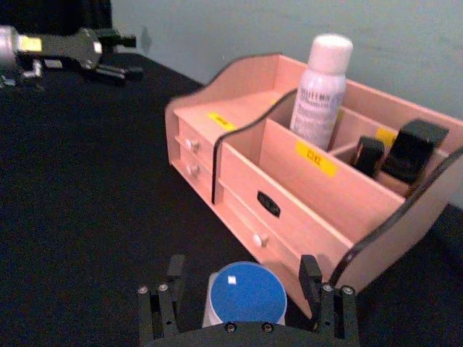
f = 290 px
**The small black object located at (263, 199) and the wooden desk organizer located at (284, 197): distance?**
roughly 2.8 cm

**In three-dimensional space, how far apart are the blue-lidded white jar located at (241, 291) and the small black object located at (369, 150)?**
roughly 15.6 cm

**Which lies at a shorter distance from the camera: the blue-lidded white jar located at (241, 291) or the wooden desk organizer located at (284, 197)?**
the blue-lidded white jar

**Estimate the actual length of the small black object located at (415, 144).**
roughly 5.0 cm

